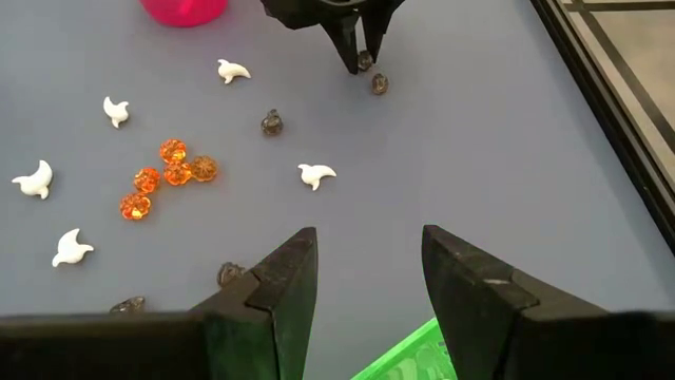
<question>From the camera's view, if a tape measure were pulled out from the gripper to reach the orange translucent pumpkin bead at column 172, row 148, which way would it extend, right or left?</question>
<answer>left</answer>
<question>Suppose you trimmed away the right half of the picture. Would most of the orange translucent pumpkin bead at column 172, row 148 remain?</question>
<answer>yes</answer>
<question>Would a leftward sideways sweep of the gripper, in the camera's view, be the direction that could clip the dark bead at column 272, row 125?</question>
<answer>yes</answer>
